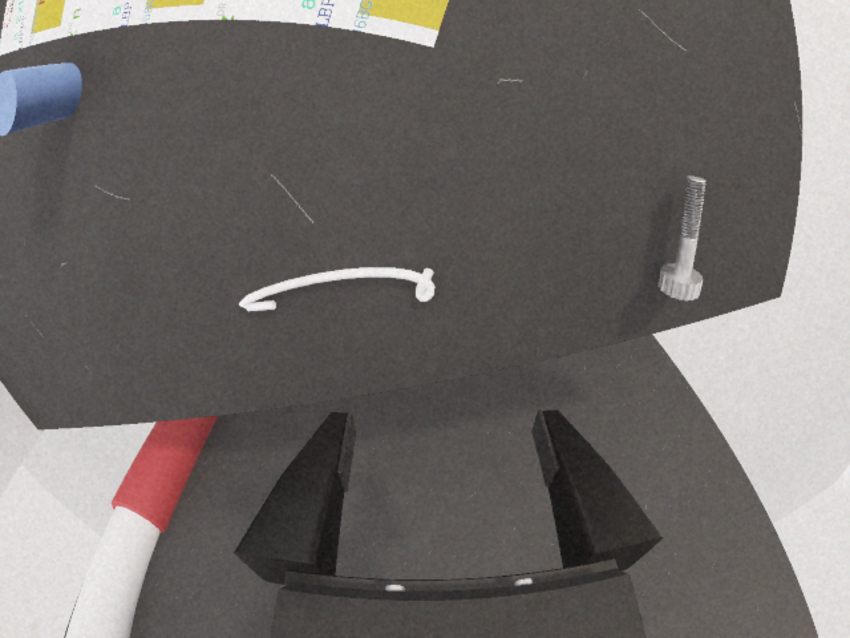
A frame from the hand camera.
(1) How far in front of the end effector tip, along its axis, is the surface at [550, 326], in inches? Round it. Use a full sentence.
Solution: Ignoring sideways offset, the surface at [550, 326] is ahead of the fingertips along the gripper's axis by 2 in.
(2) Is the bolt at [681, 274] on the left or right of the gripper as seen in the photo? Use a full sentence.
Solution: To line up with the bolt at [681, 274], the gripper must shift right.
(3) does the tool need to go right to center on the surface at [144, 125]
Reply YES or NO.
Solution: NO
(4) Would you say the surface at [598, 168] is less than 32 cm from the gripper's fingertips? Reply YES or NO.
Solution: YES
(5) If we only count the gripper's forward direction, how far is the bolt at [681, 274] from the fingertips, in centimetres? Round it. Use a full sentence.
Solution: The along-axis distance from the fingertips to the bolt at [681, 274] works out to 4 cm.
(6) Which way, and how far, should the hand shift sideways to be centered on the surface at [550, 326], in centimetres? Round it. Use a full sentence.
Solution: The off-center distance of the surface at [550, 326] from the gripper centerline is 6 cm to the right.
